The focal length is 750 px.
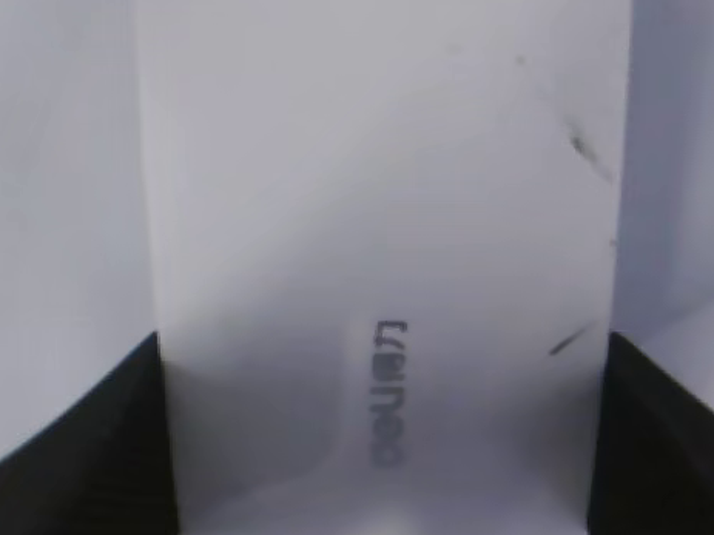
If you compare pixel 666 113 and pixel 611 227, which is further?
pixel 666 113

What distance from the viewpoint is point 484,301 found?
9.7 centimetres

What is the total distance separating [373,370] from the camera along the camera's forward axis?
100 mm

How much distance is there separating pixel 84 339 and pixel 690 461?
4.46 inches

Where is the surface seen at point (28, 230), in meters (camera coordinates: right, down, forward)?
(-0.061, -0.007, 0.143)

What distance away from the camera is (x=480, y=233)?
0.10 meters

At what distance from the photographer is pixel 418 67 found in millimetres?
89

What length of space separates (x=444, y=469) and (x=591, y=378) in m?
0.02

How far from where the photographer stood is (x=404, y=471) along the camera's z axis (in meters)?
0.10

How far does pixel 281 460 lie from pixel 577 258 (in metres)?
0.05

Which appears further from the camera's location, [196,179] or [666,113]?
[666,113]

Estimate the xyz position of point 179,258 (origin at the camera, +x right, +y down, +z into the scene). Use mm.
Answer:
(-23, -1, 98)

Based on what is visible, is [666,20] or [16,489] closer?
[16,489]

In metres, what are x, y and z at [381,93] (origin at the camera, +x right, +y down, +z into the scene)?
(0.003, -0.021, 0.090)

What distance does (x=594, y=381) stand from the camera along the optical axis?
0.10m

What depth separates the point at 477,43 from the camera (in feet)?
0.29

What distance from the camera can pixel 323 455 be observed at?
10.5cm

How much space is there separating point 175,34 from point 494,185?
0.140ft

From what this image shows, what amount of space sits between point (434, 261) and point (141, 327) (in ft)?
0.24

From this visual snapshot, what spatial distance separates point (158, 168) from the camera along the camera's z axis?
0.312ft
